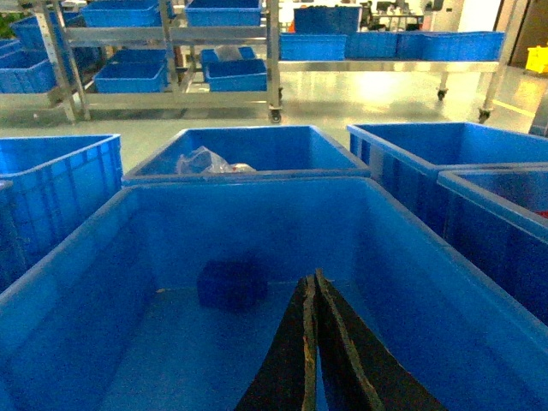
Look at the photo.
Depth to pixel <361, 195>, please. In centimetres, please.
45
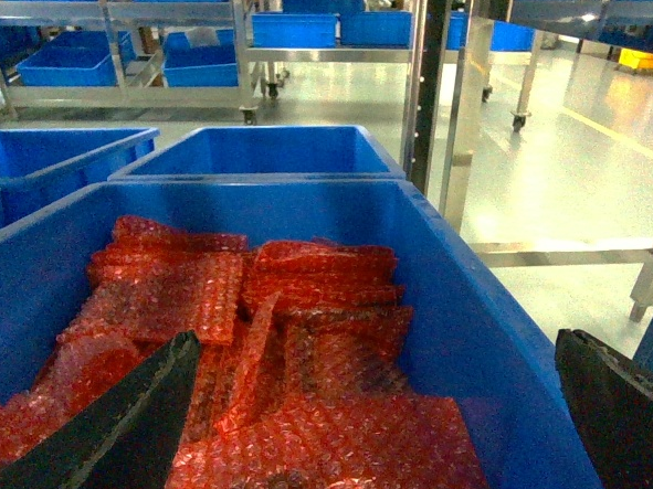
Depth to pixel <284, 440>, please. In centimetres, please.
23
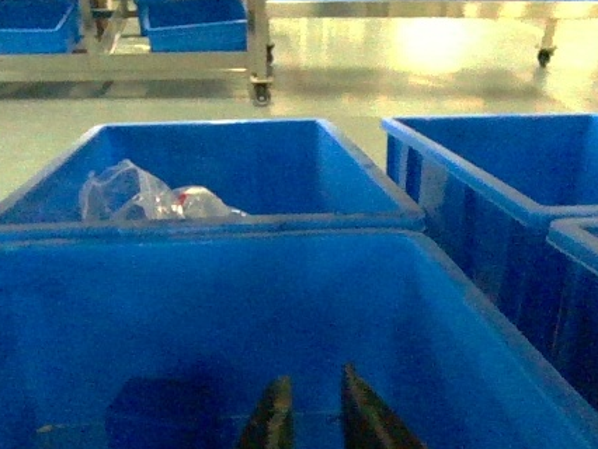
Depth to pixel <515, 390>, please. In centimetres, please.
26
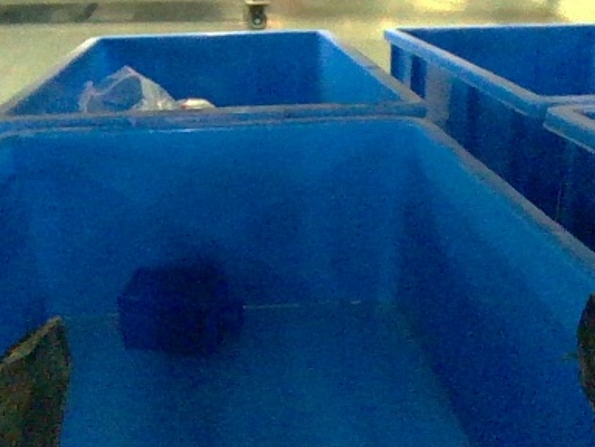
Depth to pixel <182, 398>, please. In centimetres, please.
43
